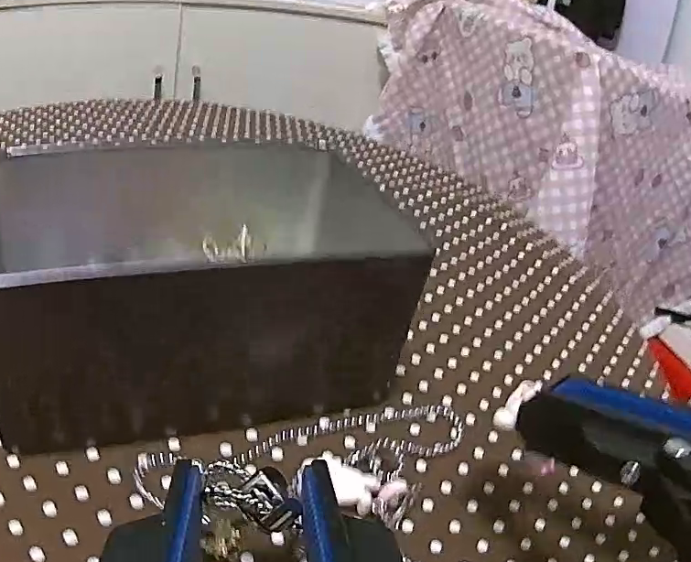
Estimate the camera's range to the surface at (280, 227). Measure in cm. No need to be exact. 26 centimetres
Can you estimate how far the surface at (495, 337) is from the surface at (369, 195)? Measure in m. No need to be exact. 0.10 metres
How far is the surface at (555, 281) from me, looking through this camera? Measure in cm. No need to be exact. 33 centimetres
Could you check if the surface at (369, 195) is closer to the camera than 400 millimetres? Yes
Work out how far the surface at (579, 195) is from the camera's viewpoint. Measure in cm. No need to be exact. 78 centimetres
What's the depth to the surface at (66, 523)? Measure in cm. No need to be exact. 14 centimetres
